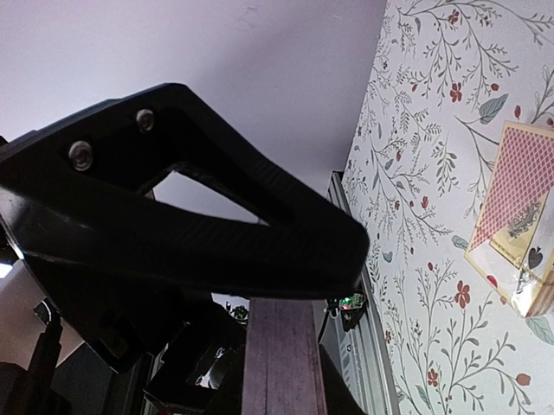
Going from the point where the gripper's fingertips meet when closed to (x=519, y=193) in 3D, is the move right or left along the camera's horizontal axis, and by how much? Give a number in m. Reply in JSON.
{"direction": "right", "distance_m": 0.126}

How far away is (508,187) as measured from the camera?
129 millimetres

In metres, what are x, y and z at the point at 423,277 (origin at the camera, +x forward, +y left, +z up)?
(0.238, -0.130, -0.065)

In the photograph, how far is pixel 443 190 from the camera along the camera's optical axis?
224mm

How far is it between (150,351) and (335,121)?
0.496 metres

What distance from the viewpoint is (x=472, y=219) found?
0.600ft

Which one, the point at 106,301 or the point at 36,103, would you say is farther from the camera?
the point at 36,103

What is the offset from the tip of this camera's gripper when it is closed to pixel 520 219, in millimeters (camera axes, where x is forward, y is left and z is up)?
(24, -124, 45)

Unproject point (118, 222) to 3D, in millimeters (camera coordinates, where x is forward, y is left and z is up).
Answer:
(47, 29, -3)

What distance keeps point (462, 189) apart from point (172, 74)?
1.606 ft

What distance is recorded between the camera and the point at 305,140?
21.82 inches

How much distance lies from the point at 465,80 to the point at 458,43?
0.039 meters

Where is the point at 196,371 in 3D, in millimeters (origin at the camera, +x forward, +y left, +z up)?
(125, 40, -81)

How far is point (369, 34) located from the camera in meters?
0.429

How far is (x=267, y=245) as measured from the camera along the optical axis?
5.2 centimetres

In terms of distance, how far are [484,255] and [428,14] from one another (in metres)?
0.252

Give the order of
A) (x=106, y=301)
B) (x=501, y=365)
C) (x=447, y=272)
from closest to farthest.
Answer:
(x=106, y=301) < (x=501, y=365) < (x=447, y=272)

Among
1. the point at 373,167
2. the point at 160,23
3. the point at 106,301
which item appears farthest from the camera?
the point at 160,23

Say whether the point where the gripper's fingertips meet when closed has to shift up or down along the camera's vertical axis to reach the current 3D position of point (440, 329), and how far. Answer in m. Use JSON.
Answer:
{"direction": "down", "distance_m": 0.047}

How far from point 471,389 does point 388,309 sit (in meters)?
0.152

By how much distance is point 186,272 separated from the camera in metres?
0.050

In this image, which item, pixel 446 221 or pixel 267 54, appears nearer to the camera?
pixel 446 221

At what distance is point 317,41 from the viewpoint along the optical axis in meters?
0.443

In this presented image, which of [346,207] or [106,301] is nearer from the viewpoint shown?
[106,301]

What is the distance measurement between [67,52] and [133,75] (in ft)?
0.536

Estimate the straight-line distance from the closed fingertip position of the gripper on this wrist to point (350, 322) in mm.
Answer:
324

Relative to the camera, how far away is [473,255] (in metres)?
0.154
